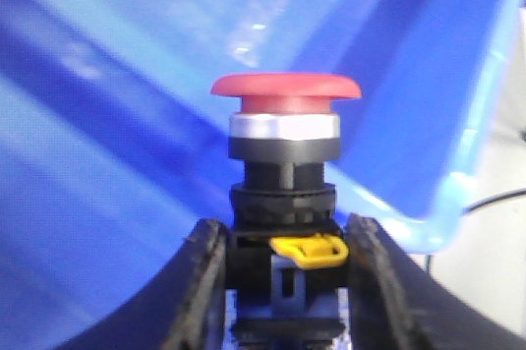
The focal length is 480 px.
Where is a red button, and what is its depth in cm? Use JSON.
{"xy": [272, 93], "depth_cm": 11.2}
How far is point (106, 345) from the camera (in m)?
0.067
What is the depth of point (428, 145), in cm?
26.2
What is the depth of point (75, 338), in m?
0.071
